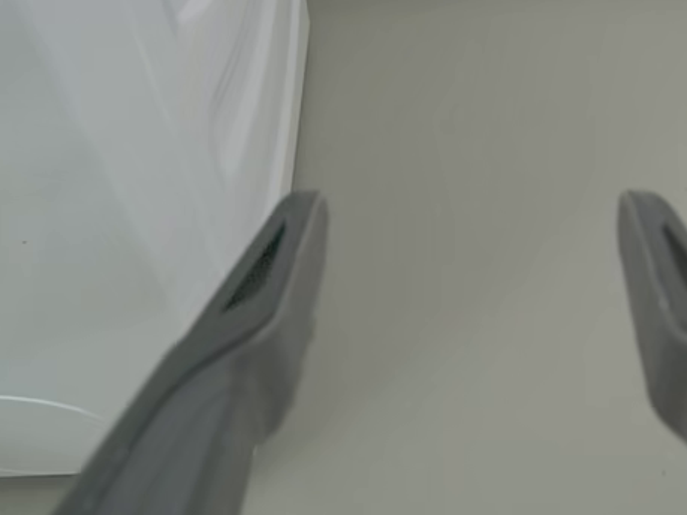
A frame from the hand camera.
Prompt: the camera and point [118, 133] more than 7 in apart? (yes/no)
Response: yes

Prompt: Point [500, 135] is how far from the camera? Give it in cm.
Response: Looks like 66.5 cm.

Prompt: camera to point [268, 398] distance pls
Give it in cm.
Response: Roughly 9.0 cm from the viewpoint.

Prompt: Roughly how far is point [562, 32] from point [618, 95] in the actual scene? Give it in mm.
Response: approx 111 mm

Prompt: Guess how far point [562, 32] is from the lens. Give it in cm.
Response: The camera is 74.4 cm from point [562, 32].

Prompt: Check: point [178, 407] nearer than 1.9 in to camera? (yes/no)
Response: no

